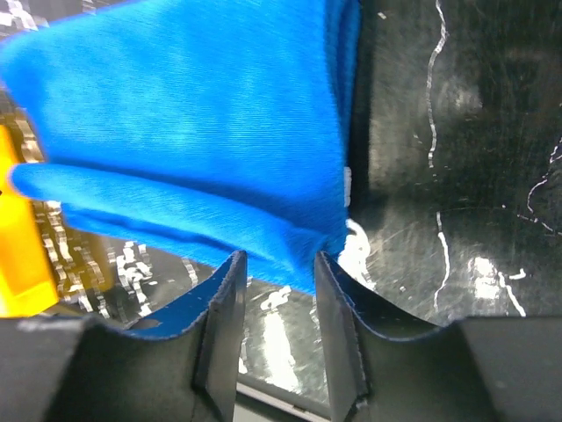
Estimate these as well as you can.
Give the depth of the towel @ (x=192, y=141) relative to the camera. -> approximately 0.208 metres
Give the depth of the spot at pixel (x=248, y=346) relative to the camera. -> approximately 0.270 metres
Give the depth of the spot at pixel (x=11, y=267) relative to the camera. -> approximately 0.379 metres
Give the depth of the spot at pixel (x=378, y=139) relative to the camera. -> approximately 0.170 metres
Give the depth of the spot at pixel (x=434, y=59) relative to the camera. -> approximately 0.147 metres
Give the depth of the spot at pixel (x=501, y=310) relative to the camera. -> approximately 0.164 metres
